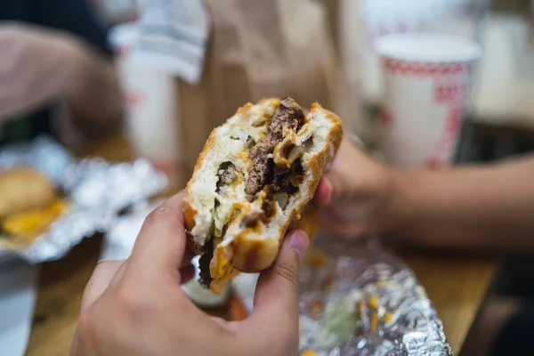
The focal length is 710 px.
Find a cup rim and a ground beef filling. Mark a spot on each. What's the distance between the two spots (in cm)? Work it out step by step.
Cup rim: pixel (428, 47), depth ≈ 57.8 cm
Ground beef filling: pixel (268, 167), depth ≈ 37.0 cm
Difference in the image plane ≈ 16.6 cm
Depth difference = 57.8 - 37.0 = 20.8 cm
Distance = √(difference in the image plane² + depth difference²) = √(16.6² + 20.8²) = 26.6 cm
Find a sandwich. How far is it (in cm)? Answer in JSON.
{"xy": [254, 185], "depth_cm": 36.4}
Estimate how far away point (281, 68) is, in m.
0.501
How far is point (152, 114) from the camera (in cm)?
56.3
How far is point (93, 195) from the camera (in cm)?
55.7
